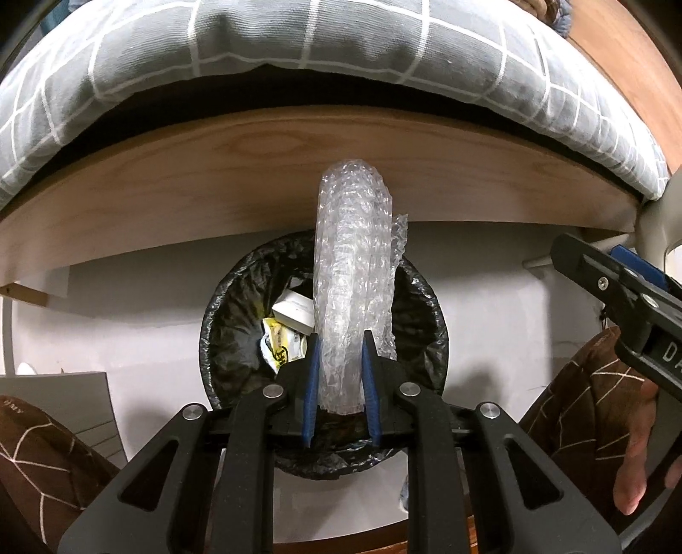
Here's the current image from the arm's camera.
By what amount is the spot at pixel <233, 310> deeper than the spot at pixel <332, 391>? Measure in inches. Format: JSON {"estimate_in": 7.0}
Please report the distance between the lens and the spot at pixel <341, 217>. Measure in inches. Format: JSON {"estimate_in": 5.2}
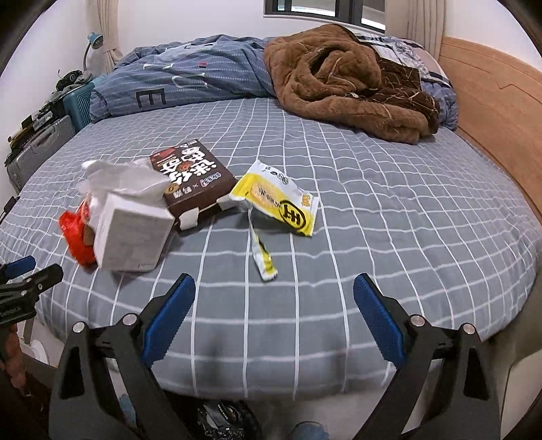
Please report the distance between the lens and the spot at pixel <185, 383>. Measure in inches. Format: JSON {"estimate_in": 5.6}
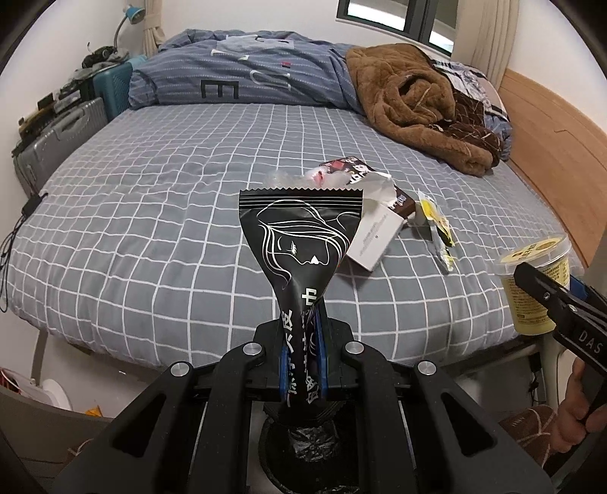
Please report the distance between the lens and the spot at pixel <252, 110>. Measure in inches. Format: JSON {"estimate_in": 28.0}
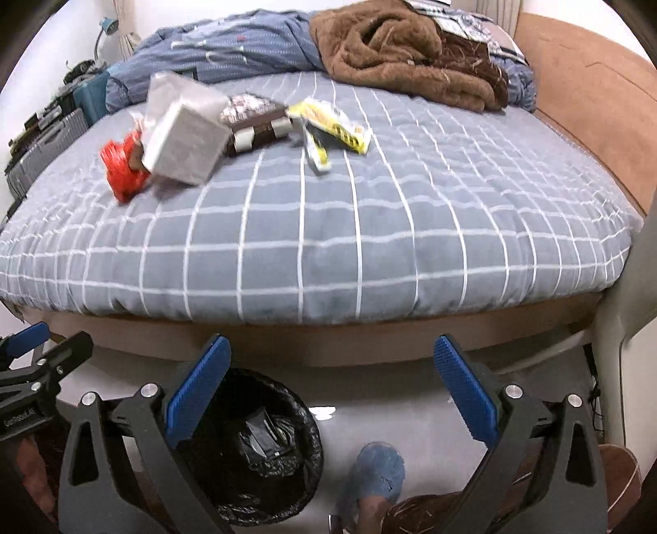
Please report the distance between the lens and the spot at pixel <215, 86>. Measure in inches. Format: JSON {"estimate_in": 25.6}
